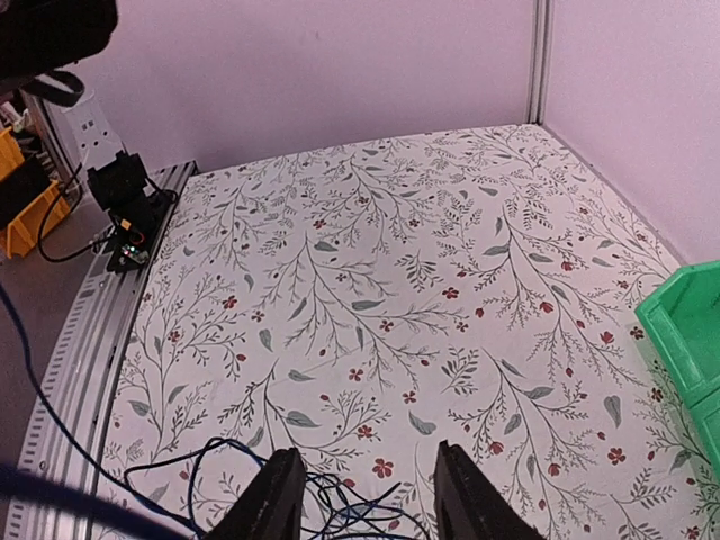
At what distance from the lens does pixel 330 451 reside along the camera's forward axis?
292mm

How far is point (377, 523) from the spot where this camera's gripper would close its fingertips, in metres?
0.21

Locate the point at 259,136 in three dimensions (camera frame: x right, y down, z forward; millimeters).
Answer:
(-204, -260, 715)

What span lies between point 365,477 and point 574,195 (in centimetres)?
48.1

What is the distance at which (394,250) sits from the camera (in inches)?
18.15

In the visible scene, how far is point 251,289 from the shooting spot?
1.442ft

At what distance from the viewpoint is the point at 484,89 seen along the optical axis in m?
0.70

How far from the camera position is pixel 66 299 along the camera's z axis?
0.46 m

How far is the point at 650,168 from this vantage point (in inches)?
17.64

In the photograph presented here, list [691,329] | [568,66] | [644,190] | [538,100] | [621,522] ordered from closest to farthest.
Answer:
[621,522], [691,329], [644,190], [568,66], [538,100]

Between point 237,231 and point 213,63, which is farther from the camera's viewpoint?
point 213,63

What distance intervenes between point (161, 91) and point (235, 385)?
1.921ft

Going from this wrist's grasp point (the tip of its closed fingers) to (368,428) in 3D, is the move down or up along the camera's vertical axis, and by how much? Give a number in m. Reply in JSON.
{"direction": "down", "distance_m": 0.083}

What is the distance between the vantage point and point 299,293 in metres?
0.43

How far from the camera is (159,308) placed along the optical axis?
0.43 m

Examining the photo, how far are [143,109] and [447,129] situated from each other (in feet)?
2.04

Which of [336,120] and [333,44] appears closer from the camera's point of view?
[333,44]

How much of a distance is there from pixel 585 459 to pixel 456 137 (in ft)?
1.88

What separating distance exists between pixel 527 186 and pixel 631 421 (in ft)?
1.23

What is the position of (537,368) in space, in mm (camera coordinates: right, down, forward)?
(163, 94, 323)

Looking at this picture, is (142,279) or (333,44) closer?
(142,279)

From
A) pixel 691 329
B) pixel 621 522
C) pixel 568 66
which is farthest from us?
pixel 568 66

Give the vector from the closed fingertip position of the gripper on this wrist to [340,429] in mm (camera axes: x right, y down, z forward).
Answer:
(-20, 85, 213)

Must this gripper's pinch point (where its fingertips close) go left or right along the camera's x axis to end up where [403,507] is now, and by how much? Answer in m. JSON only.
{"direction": "right", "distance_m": 0.030}

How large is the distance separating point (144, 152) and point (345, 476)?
2.403ft

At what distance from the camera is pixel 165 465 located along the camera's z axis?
28.7 centimetres

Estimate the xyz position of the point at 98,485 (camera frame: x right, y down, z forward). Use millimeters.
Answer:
(-254, 210, 268)
